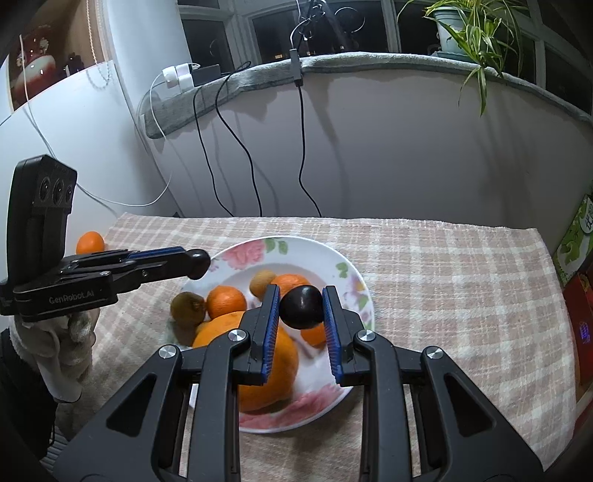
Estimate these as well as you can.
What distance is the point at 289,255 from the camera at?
22.2 centimeters or so.
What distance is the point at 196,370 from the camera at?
6.3 centimeters or so.
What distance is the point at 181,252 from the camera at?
15.6 centimeters or so.
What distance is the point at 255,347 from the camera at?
7.5 centimeters or so.
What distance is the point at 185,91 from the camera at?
37.4 centimeters or so.
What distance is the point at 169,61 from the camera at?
47.3 centimeters or so.
